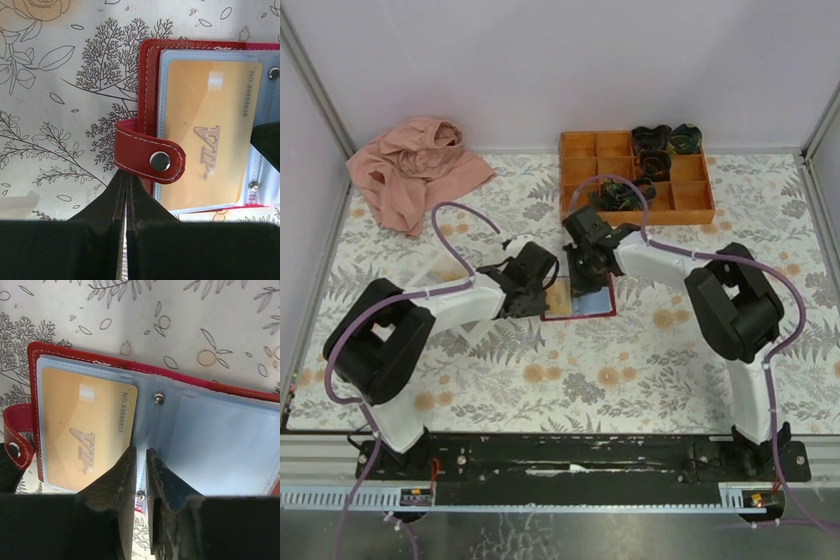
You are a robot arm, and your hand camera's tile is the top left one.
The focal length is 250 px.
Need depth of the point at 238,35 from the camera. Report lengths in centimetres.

The range from the camera to the point at 238,35 is 13.8 cm.

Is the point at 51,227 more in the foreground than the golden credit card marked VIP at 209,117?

yes

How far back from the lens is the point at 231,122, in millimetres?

The estimated depth of the point at 231,122 from the camera is 140 mm.

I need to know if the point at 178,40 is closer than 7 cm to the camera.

no

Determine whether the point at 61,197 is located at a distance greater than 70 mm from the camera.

yes

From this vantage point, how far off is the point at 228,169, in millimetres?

Measured from the camera, the point at 228,169 is 149 mm away.

